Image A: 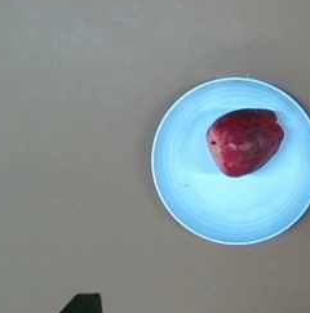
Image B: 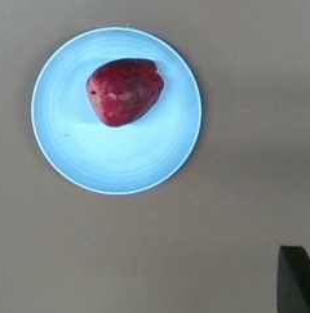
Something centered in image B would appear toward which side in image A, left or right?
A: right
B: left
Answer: A
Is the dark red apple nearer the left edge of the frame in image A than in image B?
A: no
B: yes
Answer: A
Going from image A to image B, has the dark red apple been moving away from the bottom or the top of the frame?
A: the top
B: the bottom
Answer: B
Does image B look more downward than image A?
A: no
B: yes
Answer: B
